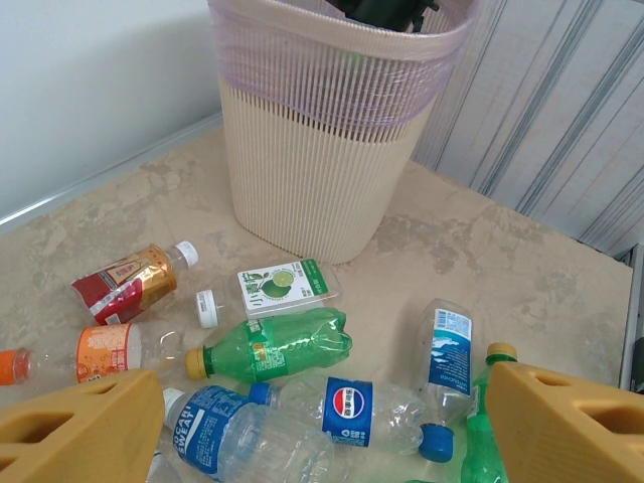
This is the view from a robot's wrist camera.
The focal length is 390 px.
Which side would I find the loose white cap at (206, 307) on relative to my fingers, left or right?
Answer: Left.
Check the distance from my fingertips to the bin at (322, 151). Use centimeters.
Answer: 32.0 centimeters.
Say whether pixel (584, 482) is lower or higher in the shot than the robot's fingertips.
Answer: Lower.
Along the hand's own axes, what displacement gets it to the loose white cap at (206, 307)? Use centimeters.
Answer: Left by 11.8 centimeters, down by 17.0 centimeters, forward by 26.4 centimeters.
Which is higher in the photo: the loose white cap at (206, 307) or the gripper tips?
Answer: The loose white cap at (206, 307).
